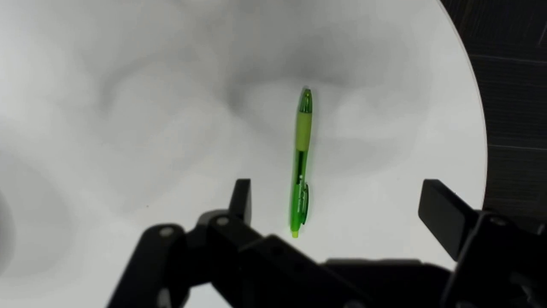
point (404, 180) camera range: 28 centimetres.
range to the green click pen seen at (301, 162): 26 centimetres.
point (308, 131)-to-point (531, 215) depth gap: 107 centimetres.
